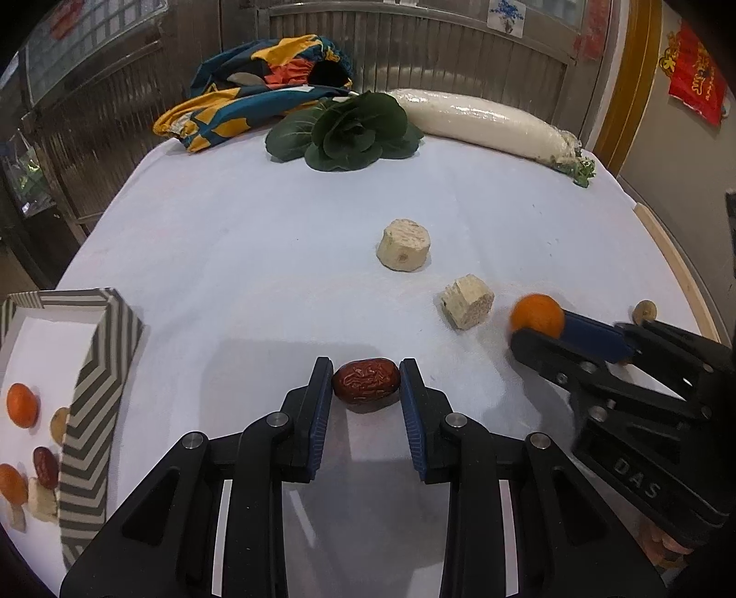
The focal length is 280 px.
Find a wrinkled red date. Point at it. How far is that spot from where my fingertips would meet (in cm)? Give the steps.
Where the fingertips would meet: pixel (363, 374), depth ≈ 13.1 cm
Wrinkled red date: pixel (364, 381), depth ≈ 11.1 cm
Ahead = object depth − fingertip depth = 11.1 − 13.1 = -2.0 cm
Right of the fingertips ≈ 0.0 cm
Down from the fingertips ≈ -0.3 cm
Distance = √(ahead² + right² + down²) = √((-2.0)² + 0.0² + (-0.3)²) = 2.0 cm
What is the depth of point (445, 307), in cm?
15.2
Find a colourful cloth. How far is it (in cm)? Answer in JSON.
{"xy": [261, 79], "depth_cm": 34.5}
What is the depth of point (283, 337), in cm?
14.7
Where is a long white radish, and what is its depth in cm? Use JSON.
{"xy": [479, 121], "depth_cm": 29.3}
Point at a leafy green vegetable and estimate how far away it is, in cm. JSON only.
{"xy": [361, 129], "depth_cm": 26.8}
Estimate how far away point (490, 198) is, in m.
0.24
